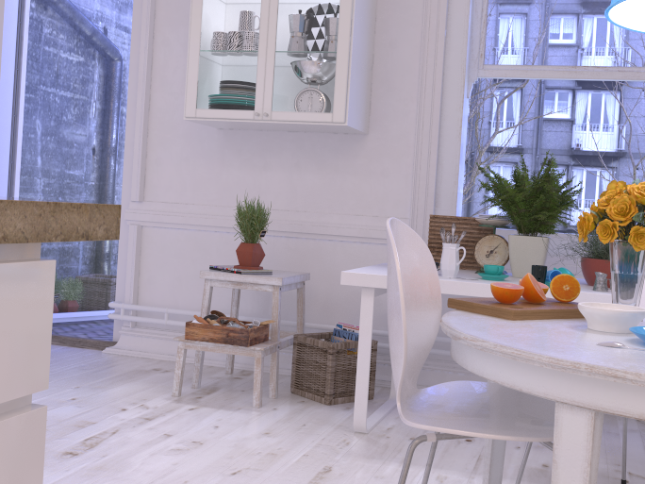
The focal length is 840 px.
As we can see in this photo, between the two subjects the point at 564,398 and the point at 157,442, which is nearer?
the point at 564,398

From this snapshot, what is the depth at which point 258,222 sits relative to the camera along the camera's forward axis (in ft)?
12.5

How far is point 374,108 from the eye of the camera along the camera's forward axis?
4150mm

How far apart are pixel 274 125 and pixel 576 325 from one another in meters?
2.45

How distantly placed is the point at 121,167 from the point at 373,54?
2.22m

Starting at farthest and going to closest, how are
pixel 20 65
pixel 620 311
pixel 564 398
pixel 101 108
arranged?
pixel 101 108 > pixel 20 65 > pixel 620 311 > pixel 564 398

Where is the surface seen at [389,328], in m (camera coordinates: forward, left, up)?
(1.76, -0.14, -0.18)

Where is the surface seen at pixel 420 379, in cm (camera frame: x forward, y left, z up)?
(409, -48, -67)

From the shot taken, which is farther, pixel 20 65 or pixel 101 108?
pixel 101 108

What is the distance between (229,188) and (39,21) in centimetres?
178

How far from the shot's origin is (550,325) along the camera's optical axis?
1.83 metres

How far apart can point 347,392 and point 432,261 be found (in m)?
1.81

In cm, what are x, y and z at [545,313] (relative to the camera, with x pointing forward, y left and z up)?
(193, -52, -17)

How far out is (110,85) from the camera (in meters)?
5.51

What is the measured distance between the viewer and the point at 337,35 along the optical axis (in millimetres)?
3790

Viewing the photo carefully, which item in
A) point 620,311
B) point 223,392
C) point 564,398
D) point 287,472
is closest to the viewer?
point 564,398

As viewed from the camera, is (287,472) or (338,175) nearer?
(287,472)

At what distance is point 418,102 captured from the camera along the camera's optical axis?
160 inches

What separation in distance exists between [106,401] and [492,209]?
4.57 metres

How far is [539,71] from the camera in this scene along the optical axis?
4034 millimetres

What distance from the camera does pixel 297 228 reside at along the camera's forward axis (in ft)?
14.0

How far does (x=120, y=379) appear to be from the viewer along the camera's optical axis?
12.9 feet

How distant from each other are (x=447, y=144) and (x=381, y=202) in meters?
0.43
